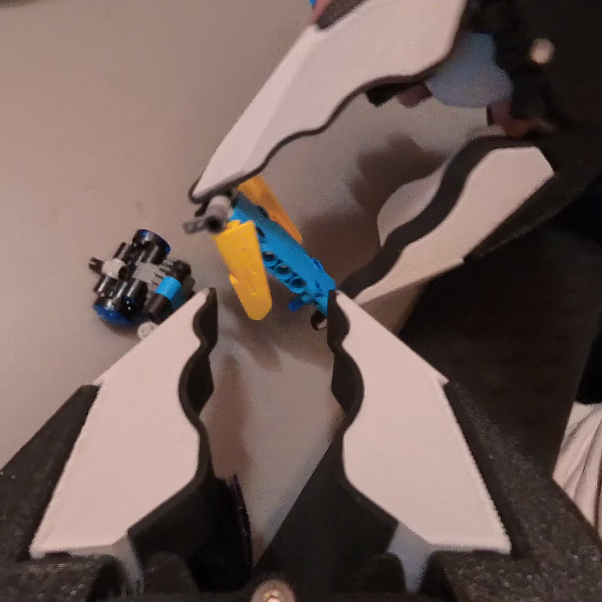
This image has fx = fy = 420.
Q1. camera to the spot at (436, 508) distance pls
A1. Roughly 0.066 m.

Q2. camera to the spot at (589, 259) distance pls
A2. Roughly 0.296 m.

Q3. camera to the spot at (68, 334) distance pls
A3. Roughly 0.161 m.

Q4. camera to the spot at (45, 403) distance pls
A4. Roughly 0.148 m.

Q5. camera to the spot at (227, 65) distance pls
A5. Roughly 0.257 m.

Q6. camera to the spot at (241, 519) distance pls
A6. Roughly 0.160 m.

